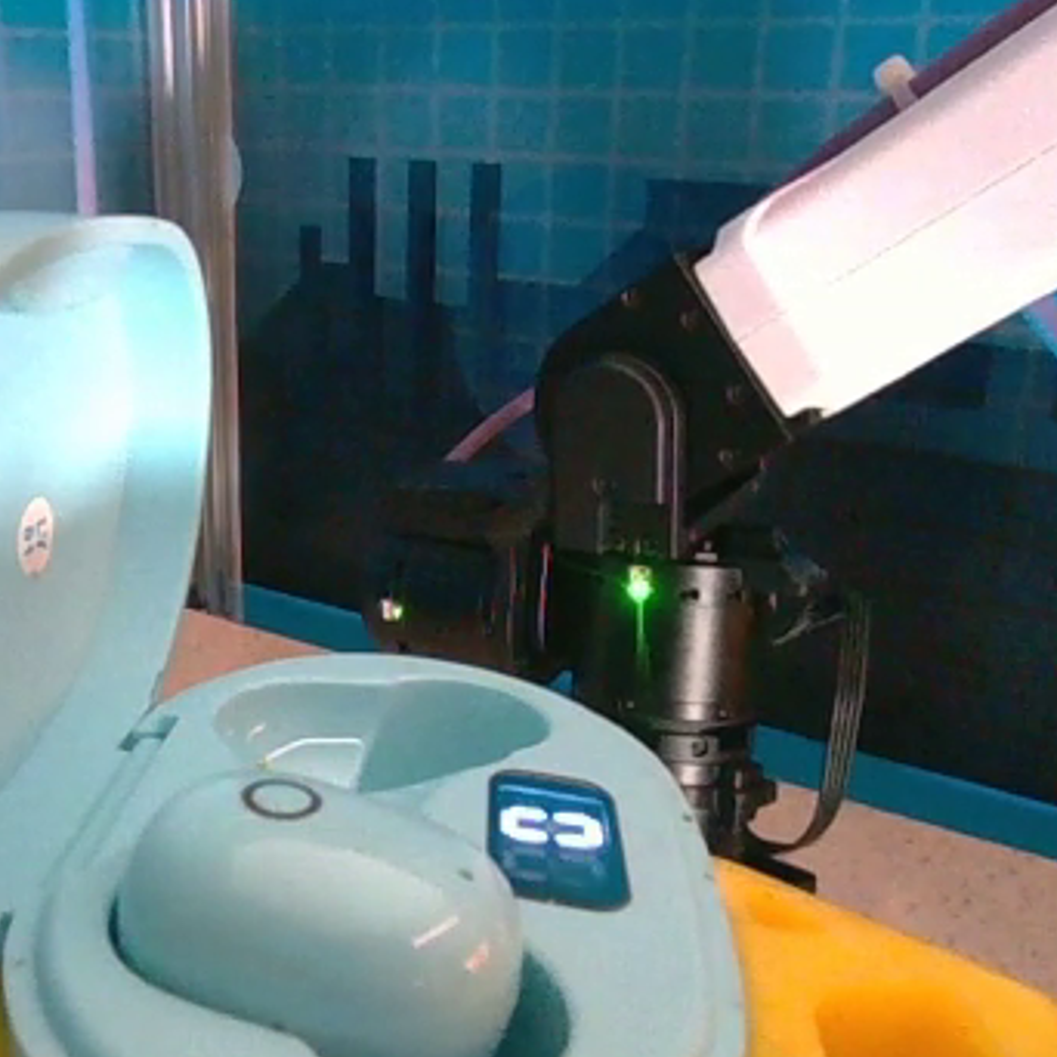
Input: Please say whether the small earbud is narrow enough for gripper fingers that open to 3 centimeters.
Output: Yes.
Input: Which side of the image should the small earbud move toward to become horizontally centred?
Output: Right.
